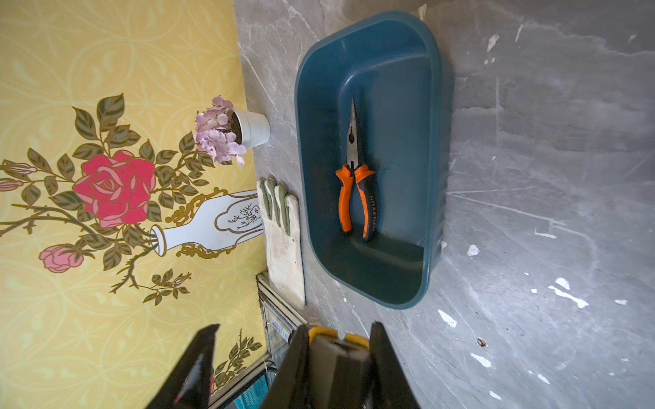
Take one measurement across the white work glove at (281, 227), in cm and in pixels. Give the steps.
Actual size ~ 25.9 cm
Opposite edges: (275, 178), (292, 303)
Size in pixels = sqrt((292 - 275)**2 + (303 - 178)**2) = 126 px
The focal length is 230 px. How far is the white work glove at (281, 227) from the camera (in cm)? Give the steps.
Depth = focal length * actual size / size in pixels = 230 * 25.9 / 126 = 47.3 cm
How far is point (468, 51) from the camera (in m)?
0.19
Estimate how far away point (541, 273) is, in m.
0.19
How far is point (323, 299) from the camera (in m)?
0.44
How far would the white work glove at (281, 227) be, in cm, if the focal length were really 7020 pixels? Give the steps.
Depth = focal length * actual size / size in pixels = 7020 * 25.9 / 126 = 1443.0 cm
